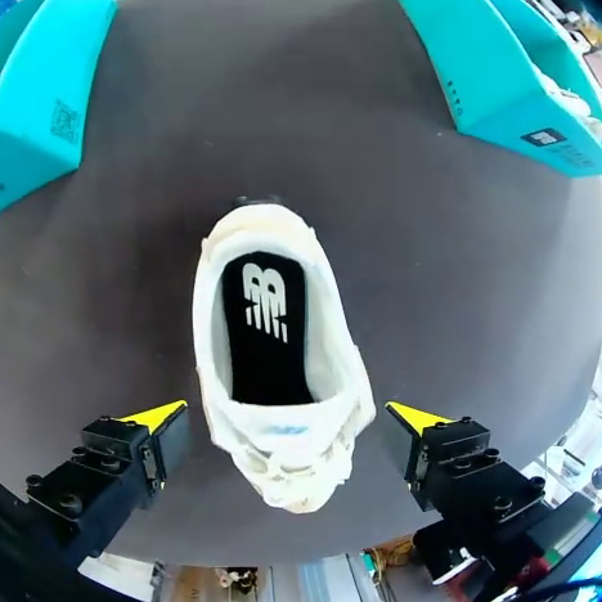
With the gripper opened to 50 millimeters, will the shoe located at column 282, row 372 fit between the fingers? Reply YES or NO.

NO

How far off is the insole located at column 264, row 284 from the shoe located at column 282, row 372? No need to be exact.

69 millimeters

